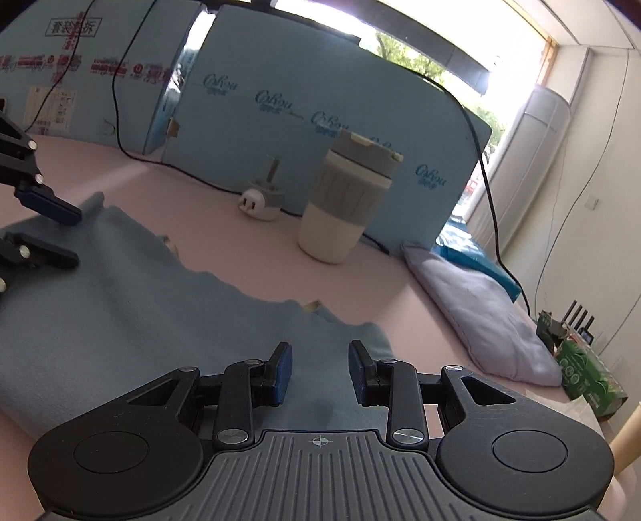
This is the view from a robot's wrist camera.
- Not the pixel distance, the real one: how far is point 357,352 from point 262,126?
- 38.8 centimetres
- Of point 512,432 and point 426,187, which has the smaller depth?
- point 512,432
- Is point 262,126 in excess of 60 centimetres from the lens? Yes or no?
- no
- Q: distance between point 529,114 and point 354,441?
- 194.6 centimetres
- how far is point 260,164 from point 512,432 in real life
- 44.4 centimetres
- Which would the camera see as farther away: point 357,352 or point 354,441?
- point 357,352
- Which is more close to camera, point 529,114 or point 260,164?
- point 260,164
